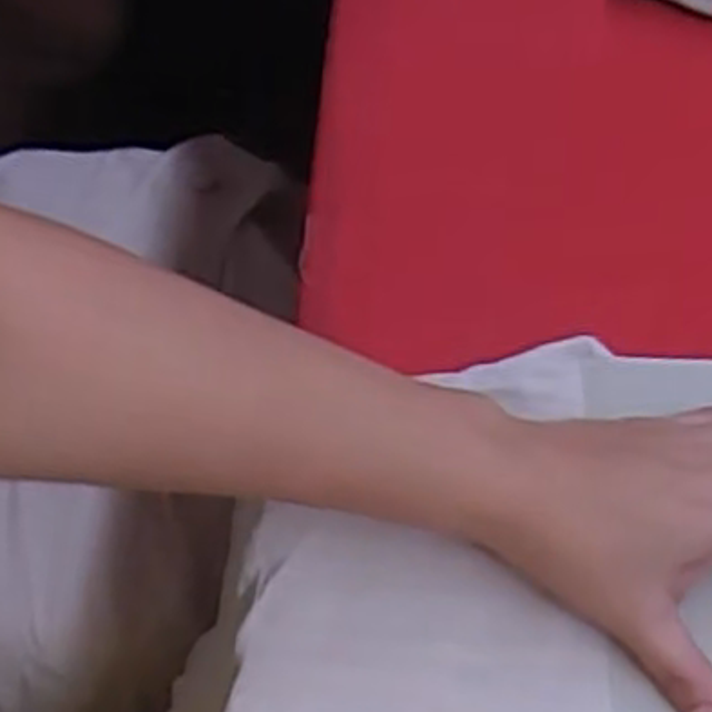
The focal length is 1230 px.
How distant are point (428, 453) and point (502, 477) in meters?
0.029

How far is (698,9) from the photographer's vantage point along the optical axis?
61.0 centimetres

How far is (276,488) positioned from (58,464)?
2.79 inches

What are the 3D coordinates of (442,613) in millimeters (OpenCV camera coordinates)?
(32, 94, 449)

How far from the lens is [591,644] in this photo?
439 millimetres

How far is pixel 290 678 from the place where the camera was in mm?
437

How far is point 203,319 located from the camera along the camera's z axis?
0.383 metres

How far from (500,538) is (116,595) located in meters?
0.306

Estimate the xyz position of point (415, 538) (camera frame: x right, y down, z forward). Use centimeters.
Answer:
(2.2, 6.8, 45.9)

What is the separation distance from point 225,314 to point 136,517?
29.2 centimetres

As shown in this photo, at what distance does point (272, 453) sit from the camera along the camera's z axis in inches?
15.52

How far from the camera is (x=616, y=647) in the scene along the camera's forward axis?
436 mm

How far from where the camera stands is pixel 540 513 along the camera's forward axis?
42.4 cm

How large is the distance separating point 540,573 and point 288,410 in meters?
0.114

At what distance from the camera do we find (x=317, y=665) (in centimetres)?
43.9

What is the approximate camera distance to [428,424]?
423 mm

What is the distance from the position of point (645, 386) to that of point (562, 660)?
125 millimetres

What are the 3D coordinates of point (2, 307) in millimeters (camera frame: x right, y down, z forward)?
(-96, -13, 342)
